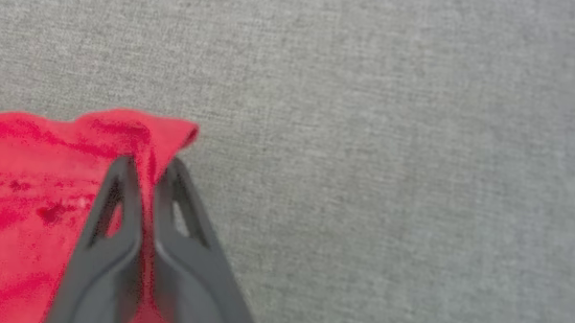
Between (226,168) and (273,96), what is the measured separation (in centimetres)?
3.2

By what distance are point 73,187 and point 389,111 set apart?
0.363ft

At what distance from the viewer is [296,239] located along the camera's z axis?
17.3 cm

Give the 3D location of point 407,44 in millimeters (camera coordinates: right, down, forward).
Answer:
(41, -43, 201)

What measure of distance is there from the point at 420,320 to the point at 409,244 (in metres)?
0.023

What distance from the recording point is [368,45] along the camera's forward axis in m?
0.198

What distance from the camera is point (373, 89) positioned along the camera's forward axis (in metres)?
0.193

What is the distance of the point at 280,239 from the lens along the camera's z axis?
6.76 inches

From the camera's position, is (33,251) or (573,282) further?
(573,282)

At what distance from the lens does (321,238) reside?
0.174 metres

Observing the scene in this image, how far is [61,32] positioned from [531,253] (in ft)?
0.581

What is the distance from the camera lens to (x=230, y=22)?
0.629 ft

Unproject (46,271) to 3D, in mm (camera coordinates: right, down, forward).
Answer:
(-72, 34, 144)

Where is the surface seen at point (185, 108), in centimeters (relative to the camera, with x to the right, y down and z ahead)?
(-3.6, -1.9, 17.9)

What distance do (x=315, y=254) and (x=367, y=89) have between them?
61 mm

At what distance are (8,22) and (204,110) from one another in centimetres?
8.6

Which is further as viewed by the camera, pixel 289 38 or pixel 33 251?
pixel 289 38

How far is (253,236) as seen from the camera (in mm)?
170

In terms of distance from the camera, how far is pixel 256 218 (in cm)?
17.2

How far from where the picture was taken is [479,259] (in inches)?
7.15
